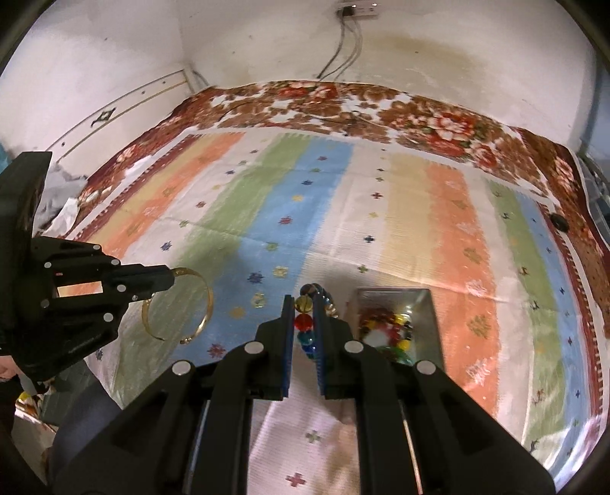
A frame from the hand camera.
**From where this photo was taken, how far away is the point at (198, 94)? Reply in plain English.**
That's 96 centimetres.

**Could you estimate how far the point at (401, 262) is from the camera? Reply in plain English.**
Depth: 33 centimetres.

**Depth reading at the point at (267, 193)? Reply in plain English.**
45 centimetres or so.

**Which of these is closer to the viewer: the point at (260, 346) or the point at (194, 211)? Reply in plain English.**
Going with the point at (260, 346).

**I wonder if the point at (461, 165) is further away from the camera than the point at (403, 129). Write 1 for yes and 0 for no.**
0

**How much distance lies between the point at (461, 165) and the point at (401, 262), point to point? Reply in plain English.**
My estimate is 45 centimetres.

